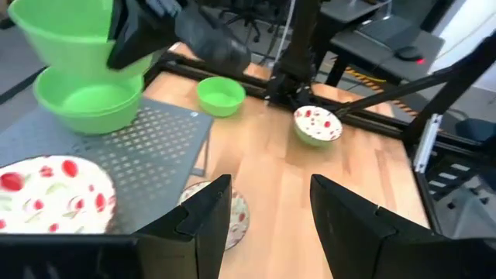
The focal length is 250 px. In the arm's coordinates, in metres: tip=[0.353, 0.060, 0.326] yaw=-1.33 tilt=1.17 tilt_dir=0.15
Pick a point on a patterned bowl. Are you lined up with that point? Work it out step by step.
Patterned bowl: at (57, 191)
Where the gripper would land if it went straight down: below the image
Gap right in the image: about -0.174 m
Gap up in the image: about 0.080 m
Image right, in the arm's axes = (cos(yaw), sin(yaw)) = (cos(-1.33), sin(-1.33)) = (0.238, -0.971)
Image up, in the arm's axes = (-sin(yaw), cos(yaw)) = (0.971, 0.238)
Move = gap right * image right + gap up * image up = -0.174 * (0.238, -0.971) + 0.080 * (0.971, 0.238) = (0.036, 0.188) m
Target = tip + move = (0.353, 0.060) + (0.036, 0.188) = (0.389, 0.248) m
Length of the move = sqrt(0.036^2 + 0.188^2) = 0.191 m
Lined up (within 0.02 m)? 0.191 >= 0.02, so no
